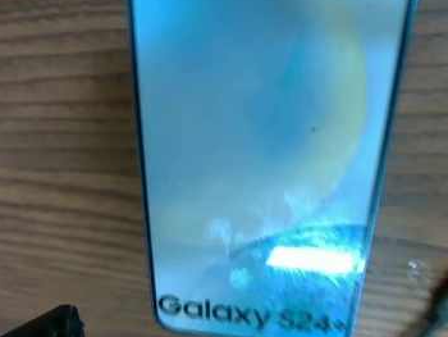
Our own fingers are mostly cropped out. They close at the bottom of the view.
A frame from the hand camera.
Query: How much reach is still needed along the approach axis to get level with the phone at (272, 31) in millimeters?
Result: 42
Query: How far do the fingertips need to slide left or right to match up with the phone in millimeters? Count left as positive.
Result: 3
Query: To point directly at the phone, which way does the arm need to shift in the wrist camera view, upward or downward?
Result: up
